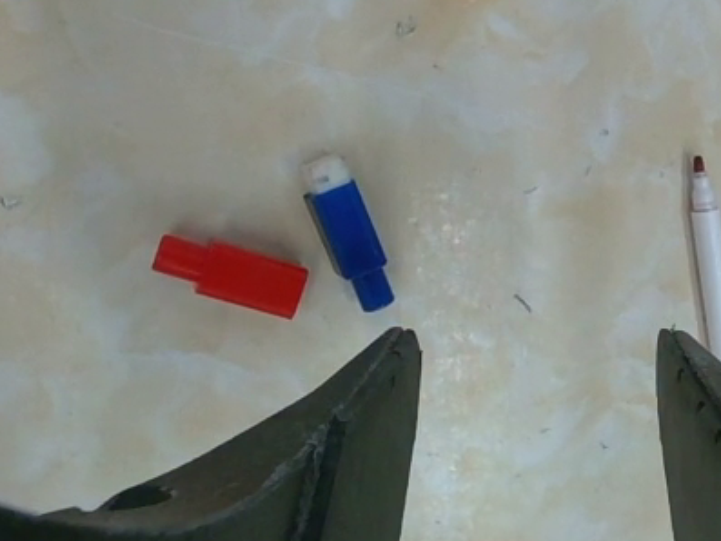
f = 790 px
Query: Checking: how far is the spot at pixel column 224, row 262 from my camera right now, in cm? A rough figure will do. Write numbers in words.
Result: twenty centimetres
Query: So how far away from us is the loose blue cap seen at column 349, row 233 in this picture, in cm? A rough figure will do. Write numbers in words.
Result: twenty centimetres
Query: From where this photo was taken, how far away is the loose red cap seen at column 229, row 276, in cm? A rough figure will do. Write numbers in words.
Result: twenty centimetres
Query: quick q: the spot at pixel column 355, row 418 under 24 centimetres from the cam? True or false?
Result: true
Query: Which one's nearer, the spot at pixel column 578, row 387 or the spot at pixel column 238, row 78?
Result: the spot at pixel column 238, row 78
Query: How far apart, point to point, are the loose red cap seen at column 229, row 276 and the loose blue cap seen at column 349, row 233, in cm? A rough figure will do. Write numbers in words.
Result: three centimetres
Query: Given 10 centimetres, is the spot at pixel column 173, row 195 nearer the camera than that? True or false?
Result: false
